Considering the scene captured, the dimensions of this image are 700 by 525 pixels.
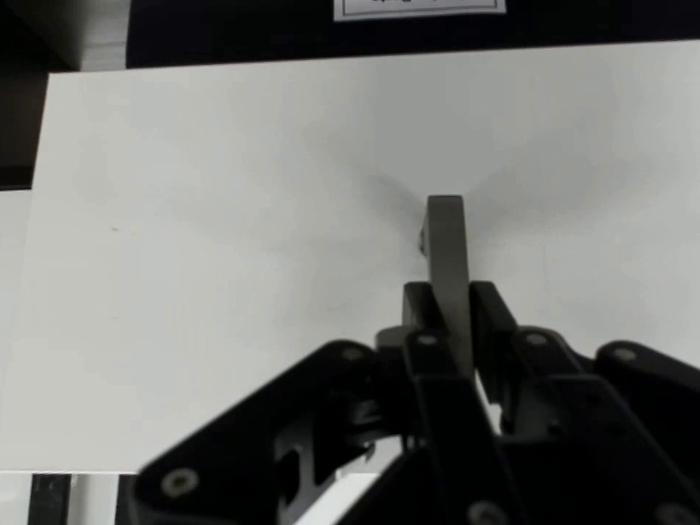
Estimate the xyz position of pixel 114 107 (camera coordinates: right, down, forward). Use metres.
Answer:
(-0.100, -0.066, 0.229)

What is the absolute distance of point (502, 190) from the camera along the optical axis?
212 millimetres

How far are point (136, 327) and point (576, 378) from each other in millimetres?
159

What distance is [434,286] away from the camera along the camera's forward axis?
0.165 meters

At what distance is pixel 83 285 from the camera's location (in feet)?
0.682

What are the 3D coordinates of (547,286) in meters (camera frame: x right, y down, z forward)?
(0.074, 0.009, 0.201)

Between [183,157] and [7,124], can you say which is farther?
[7,124]

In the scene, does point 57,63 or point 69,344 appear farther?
point 57,63

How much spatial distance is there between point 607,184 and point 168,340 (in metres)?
0.180

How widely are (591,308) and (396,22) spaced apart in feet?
0.568

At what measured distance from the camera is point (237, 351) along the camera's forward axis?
0.651ft

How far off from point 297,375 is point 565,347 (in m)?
0.063

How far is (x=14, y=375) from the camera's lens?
0.652 feet

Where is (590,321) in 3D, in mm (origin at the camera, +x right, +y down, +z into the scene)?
(89, 22, 197)

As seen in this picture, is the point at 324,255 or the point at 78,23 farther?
the point at 78,23

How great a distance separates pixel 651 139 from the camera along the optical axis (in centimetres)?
21.6

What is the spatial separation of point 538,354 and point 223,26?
0.246 metres

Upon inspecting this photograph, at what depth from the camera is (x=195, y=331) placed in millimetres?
201

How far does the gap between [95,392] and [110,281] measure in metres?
0.042

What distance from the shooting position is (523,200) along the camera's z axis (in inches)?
8.29

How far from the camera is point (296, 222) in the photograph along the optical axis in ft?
0.694
